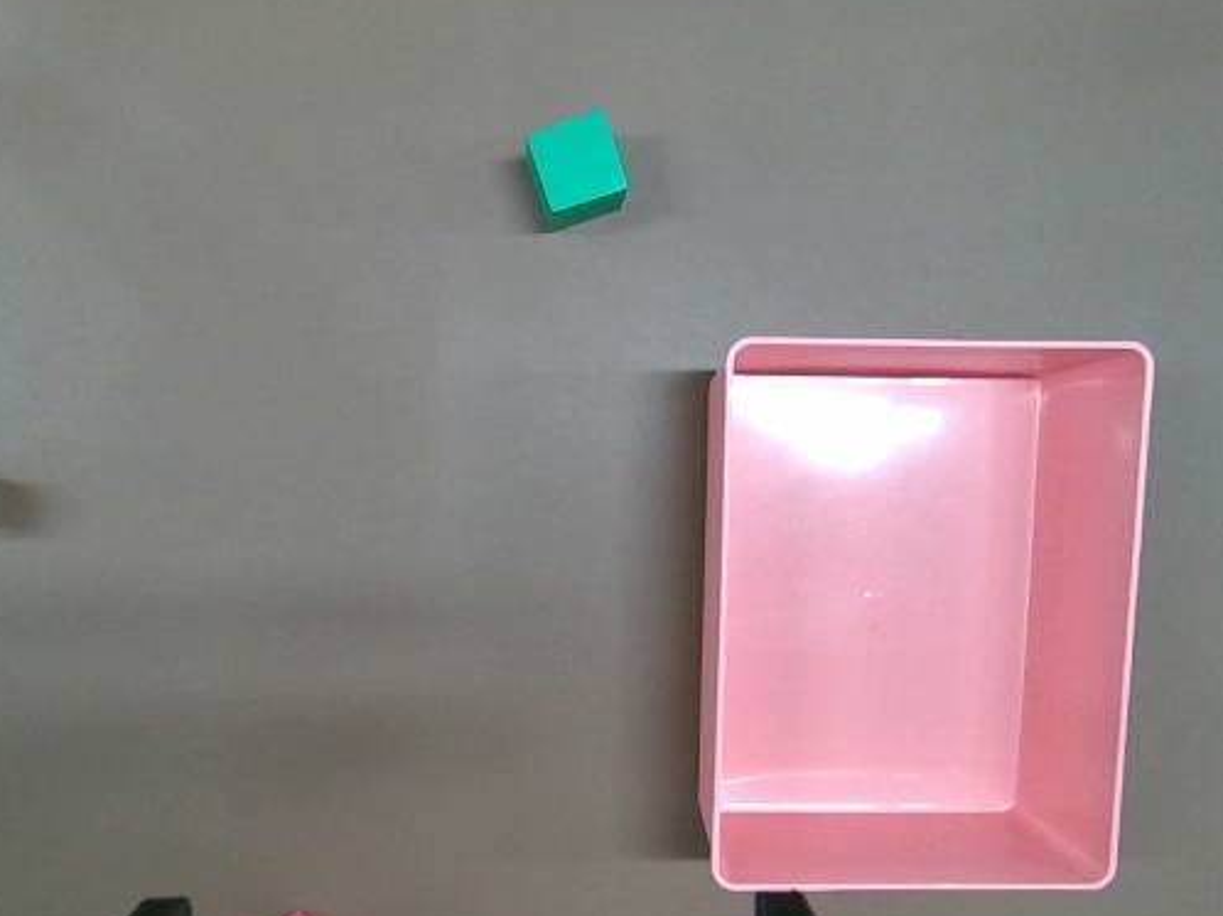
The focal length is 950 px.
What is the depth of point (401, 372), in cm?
62.8
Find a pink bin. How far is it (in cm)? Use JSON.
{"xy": [929, 502], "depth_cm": 63.6}
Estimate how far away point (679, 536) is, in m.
0.64
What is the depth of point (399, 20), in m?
0.60
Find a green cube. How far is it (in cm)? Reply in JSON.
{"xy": [573, 158], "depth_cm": 57.0}
